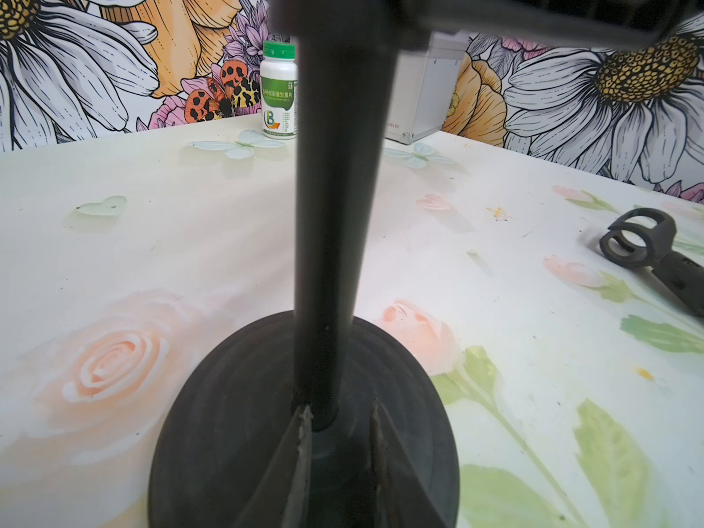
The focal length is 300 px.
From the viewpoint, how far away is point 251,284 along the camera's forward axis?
0.192 m

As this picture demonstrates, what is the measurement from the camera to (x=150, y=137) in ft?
1.208

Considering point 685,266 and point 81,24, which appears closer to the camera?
point 685,266

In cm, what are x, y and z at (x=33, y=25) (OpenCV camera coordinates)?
(-33.4, -23.4, 29.3)

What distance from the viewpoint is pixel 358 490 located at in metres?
0.100

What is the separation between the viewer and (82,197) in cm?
24.7

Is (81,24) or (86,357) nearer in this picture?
(86,357)

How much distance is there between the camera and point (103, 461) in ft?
0.362

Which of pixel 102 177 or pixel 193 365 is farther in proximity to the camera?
pixel 102 177

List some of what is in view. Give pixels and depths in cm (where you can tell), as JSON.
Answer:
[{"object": "black stand pole", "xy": [333, 229]}, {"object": "white green-capped bottle", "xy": [278, 91], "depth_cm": 38.1}]

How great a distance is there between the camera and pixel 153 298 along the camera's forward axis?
6.78 inches

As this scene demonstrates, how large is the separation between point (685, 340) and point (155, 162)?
18.55 inches

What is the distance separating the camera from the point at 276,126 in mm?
408

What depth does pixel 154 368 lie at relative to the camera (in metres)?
0.140

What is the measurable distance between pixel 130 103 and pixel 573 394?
0.551 metres

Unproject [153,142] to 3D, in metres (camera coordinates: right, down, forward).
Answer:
(-0.246, -0.142, 0.356)

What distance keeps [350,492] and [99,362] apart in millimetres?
129

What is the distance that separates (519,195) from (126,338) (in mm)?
395
